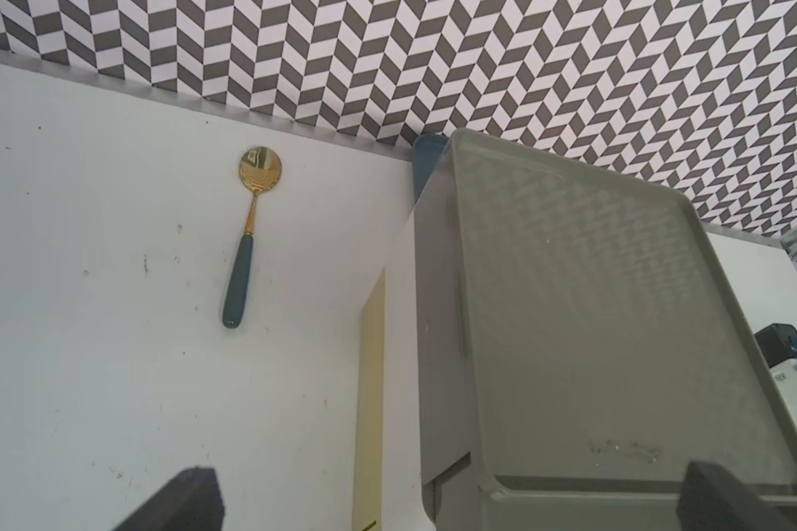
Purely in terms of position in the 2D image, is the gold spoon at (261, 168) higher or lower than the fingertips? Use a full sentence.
The gold spoon at (261, 168) is higher in the 2D image.

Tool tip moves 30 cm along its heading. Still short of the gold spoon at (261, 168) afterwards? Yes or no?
yes

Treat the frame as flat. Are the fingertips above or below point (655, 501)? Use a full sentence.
In the frame, the fingertips are above point (655, 501).

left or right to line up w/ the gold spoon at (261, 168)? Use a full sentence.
With respect to the fingers, the gold spoon at (261, 168) is located on the left.

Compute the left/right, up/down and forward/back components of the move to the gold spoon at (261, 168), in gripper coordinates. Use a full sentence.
The fingertips will meet the gold spoon at (261, 168) after a gripper-frame move of 16.8 cm left, 11.0 cm down and 39.4 cm forward.

